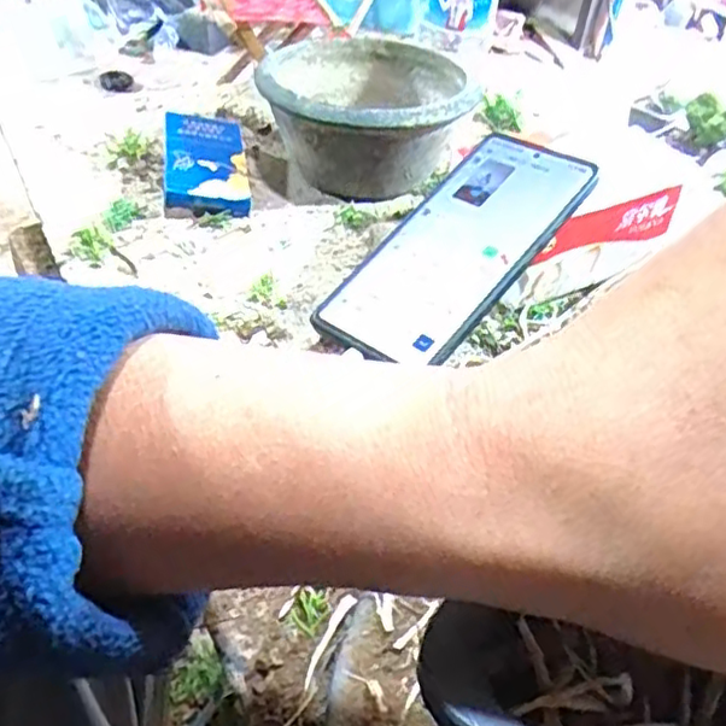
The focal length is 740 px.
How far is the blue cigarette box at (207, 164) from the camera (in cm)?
51.4
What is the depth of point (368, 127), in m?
0.495
